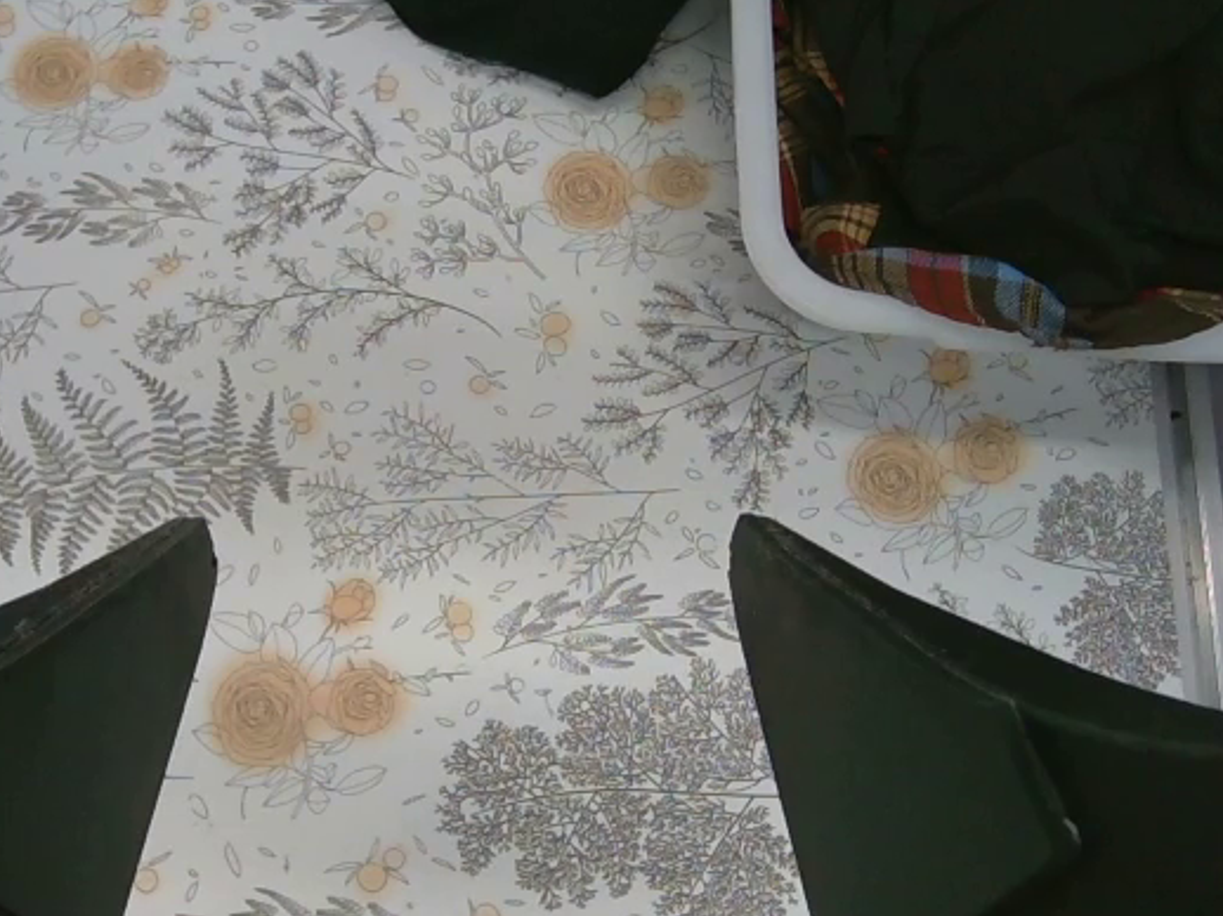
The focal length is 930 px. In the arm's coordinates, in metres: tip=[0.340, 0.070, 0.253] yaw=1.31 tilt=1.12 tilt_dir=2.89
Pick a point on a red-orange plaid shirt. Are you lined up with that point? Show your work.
Red-orange plaid shirt: at (903, 270)
Spot straight below the gripper: (497, 608)
Gap right in the image ≈ 0.133 m
Gap up in the image ≈ 0.102 m
Image right, in the arm's axes = (cos(yaw), sin(yaw)) = (cos(1.31), sin(1.31)) = (0.258, 0.966)
Image up, in the arm's axes = (-sin(yaw), cos(yaw)) = (-0.966, 0.258)
Move = gap right · image right + gap up · image up = 0.133 · (0.258, 0.966) + 0.102 · (-0.966, 0.258) = (-0.064, 0.155) m
Goal = tip + move = (0.340, 0.070) + (-0.064, 0.155) = (0.276, 0.225) m
Length of the move = √((-0.064)² + 0.155²) = 0.168 m
Lined up (within 0.02 m)? 0.168 ≥ 0.02, so no
